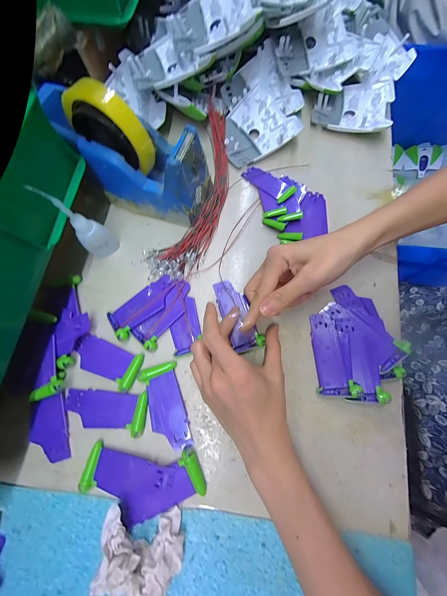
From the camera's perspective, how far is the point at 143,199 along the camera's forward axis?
0.286 meters

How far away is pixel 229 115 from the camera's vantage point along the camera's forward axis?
33.2 cm

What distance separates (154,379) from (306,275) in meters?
0.197

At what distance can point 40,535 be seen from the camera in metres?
0.217

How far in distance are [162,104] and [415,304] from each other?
1.578 ft

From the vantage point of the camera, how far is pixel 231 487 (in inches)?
8.99

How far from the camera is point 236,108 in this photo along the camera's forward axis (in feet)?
1.082

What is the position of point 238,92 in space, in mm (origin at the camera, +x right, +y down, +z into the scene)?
(23, -311, 338)

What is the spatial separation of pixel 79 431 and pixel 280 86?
0.538 m

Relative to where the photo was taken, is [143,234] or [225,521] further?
[143,234]

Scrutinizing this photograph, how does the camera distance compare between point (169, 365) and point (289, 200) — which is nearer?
point (169, 365)

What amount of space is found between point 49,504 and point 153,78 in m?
0.517

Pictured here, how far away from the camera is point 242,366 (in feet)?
0.662

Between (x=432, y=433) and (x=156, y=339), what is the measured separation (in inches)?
14.08

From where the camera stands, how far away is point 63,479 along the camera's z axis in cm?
23.3

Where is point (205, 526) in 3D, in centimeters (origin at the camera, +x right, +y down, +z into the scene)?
(-1.8, 22.4, 21.8)

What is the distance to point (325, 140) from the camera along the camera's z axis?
1.104ft

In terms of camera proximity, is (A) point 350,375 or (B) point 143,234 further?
(B) point 143,234

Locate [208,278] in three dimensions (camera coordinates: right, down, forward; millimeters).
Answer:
(-19, -26, 290)

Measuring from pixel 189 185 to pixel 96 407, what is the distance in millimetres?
271

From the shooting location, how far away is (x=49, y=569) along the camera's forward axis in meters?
0.212
